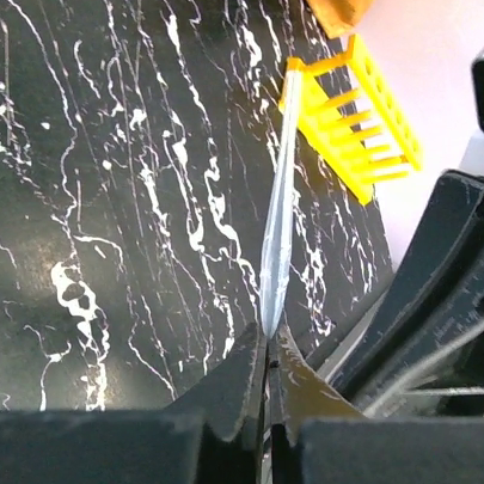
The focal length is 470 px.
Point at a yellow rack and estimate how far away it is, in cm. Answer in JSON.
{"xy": [339, 136], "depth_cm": 62.5}
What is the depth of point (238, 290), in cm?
44.9
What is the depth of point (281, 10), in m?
0.569
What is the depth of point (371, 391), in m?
0.170
